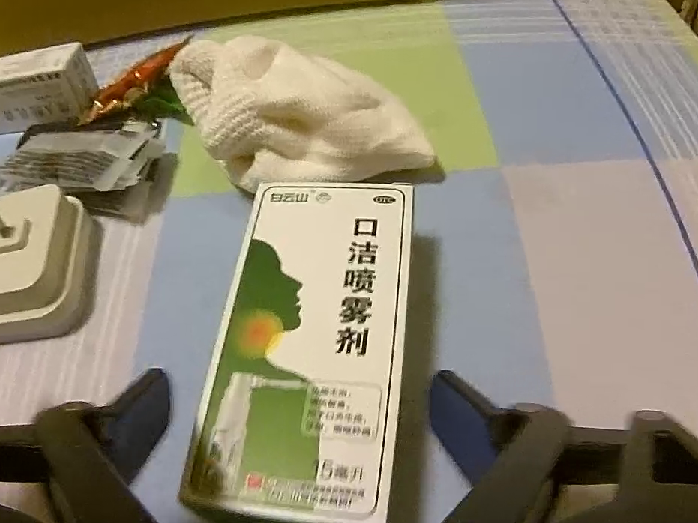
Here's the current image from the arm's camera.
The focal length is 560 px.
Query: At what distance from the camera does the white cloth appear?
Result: 21.1 centimetres
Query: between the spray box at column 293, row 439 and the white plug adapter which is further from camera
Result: the white plug adapter
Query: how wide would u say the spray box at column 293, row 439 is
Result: 5.4 centimetres
